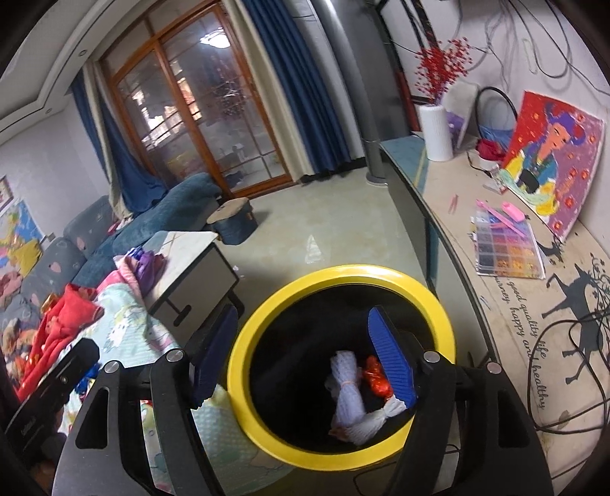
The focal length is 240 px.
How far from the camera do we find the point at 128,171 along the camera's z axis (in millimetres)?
1964

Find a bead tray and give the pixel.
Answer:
[507,251]

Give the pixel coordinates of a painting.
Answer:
[553, 155]

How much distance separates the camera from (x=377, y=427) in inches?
11.19

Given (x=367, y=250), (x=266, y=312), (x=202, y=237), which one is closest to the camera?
(x=266, y=312)

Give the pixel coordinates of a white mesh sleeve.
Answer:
[348,396]

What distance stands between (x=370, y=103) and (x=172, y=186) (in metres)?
2.302

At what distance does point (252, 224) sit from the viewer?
1691mm

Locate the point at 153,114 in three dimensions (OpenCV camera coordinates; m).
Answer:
(-1.695, -1.546, 1.920)

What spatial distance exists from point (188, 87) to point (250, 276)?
6.796 feet

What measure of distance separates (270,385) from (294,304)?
0.129m

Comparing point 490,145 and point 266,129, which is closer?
point 490,145

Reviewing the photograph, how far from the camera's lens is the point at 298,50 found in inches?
50.35

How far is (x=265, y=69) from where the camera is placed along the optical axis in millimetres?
1377

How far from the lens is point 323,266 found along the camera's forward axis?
45.29 inches

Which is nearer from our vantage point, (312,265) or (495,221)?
(495,221)

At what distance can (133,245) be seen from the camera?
5.096ft

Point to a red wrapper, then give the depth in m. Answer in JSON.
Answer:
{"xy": [375, 379], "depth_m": 0.382}

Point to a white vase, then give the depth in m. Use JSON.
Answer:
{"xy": [436, 131], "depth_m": 0.604}

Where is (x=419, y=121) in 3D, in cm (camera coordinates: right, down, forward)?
(82.8, -91.2, 132.4)

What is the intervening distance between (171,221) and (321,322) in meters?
1.611

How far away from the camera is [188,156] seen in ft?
7.310
